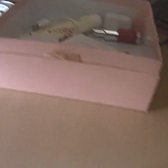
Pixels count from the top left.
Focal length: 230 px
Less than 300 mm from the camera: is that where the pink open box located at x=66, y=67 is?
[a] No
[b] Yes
[b] Yes
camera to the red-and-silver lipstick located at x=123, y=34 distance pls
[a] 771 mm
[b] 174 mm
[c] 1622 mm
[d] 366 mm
[d] 366 mm
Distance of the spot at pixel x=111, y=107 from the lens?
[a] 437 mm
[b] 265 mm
[b] 265 mm
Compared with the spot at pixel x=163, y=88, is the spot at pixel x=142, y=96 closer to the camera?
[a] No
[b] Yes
[b] Yes
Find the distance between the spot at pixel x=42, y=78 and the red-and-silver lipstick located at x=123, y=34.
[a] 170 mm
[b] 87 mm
[a] 170 mm
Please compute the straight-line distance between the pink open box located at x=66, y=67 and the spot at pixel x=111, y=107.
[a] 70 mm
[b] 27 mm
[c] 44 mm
[a] 70 mm
